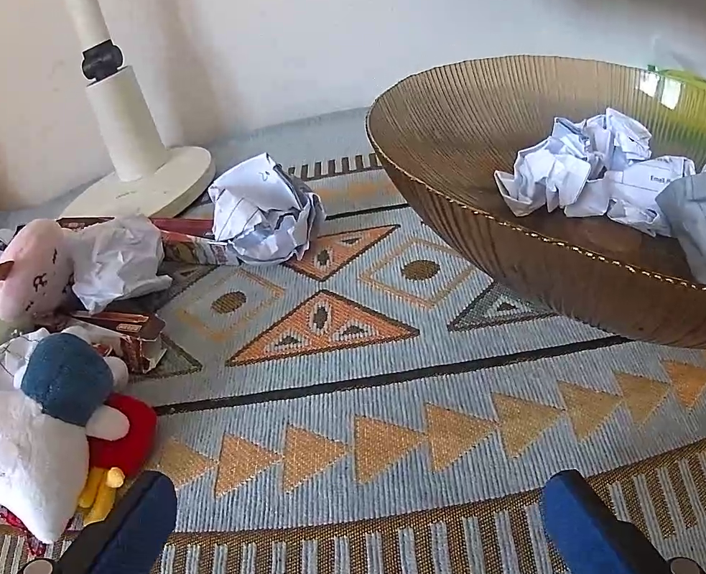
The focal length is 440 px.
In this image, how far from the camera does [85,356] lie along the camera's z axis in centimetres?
15.0

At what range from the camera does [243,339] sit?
0.206m

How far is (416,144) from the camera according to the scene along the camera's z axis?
0.241 m

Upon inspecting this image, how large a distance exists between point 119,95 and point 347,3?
0.703 feet

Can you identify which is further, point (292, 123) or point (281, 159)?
point (292, 123)

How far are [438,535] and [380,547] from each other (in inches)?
0.75

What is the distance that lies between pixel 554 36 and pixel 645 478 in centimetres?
41.3

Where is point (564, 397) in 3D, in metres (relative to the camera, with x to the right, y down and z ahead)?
(0.082, 0.041, 0.154)

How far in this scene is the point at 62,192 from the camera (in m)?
0.437

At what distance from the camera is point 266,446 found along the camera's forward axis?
0.520ft

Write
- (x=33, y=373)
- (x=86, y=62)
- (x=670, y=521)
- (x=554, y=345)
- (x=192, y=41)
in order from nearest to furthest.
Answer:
(x=670, y=521) < (x=33, y=373) < (x=554, y=345) < (x=86, y=62) < (x=192, y=41)

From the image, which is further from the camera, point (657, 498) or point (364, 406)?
point (364, 406)

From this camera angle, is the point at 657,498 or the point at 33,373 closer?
the point at 657,498

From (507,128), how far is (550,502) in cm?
25.8

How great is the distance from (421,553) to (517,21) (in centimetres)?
44.0

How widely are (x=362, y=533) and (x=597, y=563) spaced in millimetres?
80

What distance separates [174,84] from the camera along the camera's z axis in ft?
1.258

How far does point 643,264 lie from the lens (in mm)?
202

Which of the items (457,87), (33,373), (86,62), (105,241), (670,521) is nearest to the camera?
(670,521)

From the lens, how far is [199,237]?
0.811ft

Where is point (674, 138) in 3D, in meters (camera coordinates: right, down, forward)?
(0.218, -0.111, 0.235)

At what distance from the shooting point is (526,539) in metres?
0.116

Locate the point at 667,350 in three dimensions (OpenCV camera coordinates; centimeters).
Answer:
(14.0, 2.3, 16.0)
